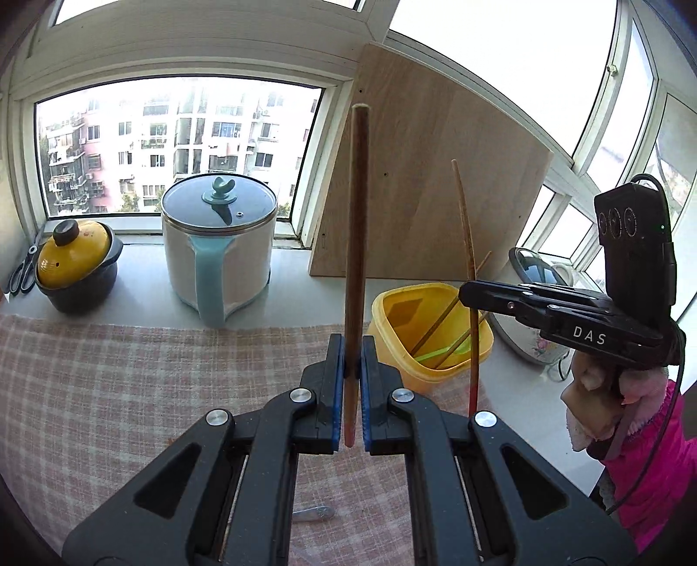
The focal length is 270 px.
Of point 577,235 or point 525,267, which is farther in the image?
point 577,235

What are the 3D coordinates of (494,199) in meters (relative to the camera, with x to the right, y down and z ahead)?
(0.328, -0.172, 0.528)

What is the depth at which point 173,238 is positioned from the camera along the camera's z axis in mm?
278

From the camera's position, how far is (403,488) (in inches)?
9.67

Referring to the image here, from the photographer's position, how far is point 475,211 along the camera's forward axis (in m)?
0.532

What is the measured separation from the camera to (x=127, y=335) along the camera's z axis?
0.275 meters

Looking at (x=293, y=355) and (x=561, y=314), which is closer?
(x=561, y=314)

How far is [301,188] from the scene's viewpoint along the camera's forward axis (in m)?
0.504

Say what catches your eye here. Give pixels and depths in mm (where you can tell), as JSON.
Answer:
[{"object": "checked cloth", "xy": [131, 383], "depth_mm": 232}, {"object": "chopstick", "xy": [355, 244]}]

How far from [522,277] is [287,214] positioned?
0.502m

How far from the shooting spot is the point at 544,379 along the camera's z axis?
45.4 cm

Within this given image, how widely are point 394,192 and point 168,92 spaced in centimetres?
44.9

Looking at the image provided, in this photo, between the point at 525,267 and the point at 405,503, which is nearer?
the point at 405,503

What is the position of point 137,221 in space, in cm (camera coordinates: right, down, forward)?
(-43.2, -10.9, 41.6)

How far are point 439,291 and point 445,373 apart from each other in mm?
136

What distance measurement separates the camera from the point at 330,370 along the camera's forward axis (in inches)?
3.70

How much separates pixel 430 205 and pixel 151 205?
1.846ft

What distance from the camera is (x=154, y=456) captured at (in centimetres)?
18.4
